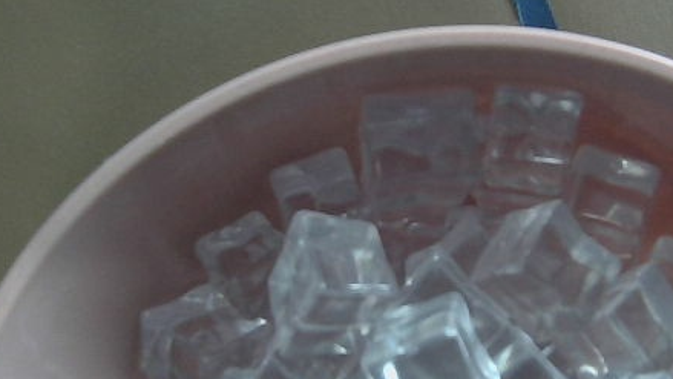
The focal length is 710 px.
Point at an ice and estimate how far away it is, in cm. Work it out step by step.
Location: (531, 138)
Edge pixels: (488, 131), (571, 146)
Apparent span = √((571 - 488)² + (146 - 131)²) = 84 px
Actual span ≈ 1.8 cm
Distance = focal length × actual span / apparent span = 710 × 1.8 / 84 = 15.2 cm
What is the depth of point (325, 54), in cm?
11.9
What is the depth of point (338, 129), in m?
0.16
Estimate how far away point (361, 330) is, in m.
0.16
